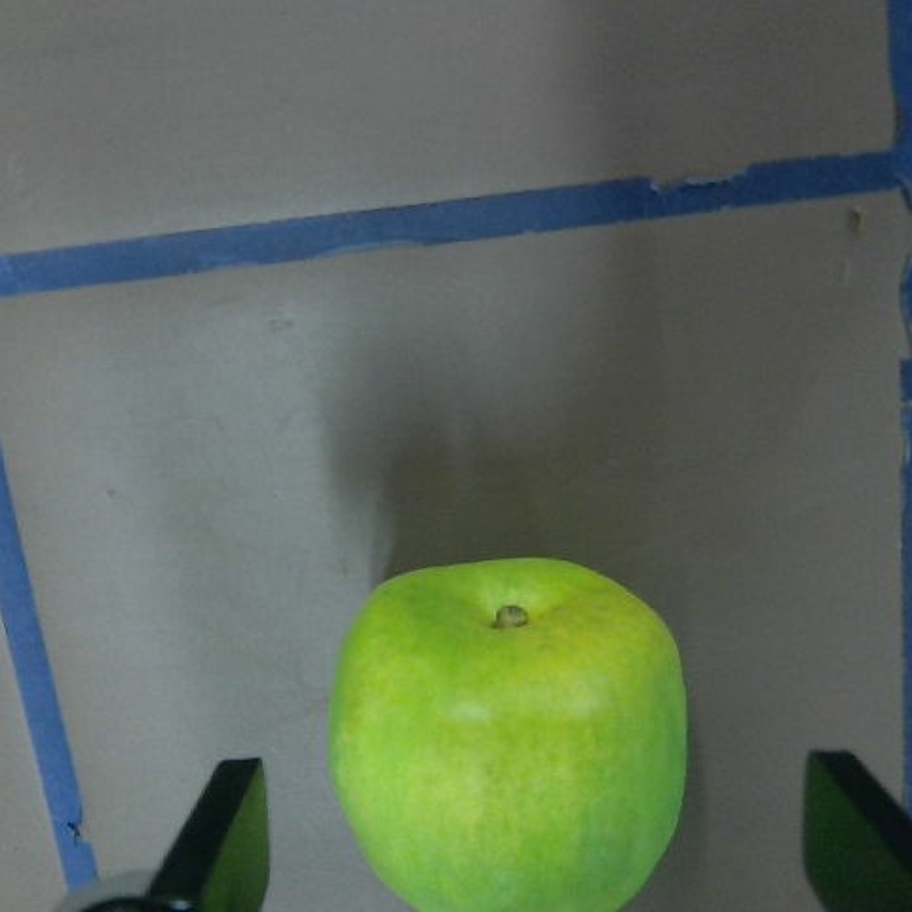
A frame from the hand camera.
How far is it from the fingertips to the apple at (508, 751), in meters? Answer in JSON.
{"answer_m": 0.013}
